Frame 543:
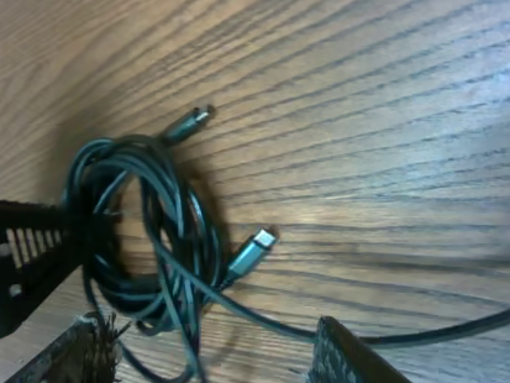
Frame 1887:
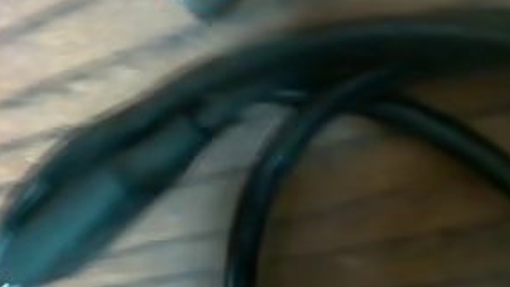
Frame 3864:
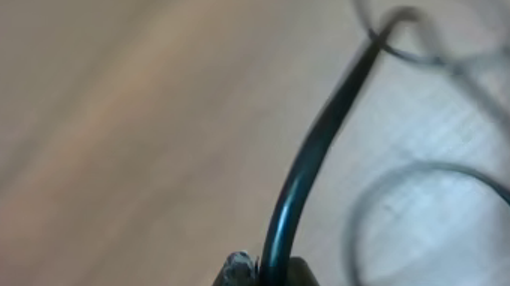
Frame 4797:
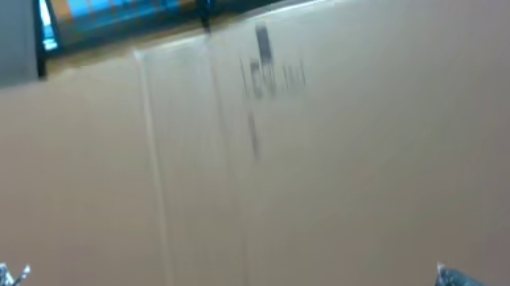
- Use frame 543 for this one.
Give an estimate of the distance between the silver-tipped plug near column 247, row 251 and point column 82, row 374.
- Roughly 125 millimeters.
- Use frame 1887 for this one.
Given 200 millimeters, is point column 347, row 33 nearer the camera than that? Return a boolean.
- true
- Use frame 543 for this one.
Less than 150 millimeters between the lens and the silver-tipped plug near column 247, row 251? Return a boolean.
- false
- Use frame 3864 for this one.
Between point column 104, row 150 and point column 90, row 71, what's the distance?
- 86 millimeters or so.
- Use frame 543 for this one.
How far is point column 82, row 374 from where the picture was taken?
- 68 millimeters.
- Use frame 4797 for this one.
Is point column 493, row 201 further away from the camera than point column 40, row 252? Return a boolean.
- false
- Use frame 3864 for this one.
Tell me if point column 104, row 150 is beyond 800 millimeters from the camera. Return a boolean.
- false
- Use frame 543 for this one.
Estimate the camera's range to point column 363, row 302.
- About 169 millimeters from the camera.
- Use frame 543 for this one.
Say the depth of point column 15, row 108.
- Roughly 307 millimeters.
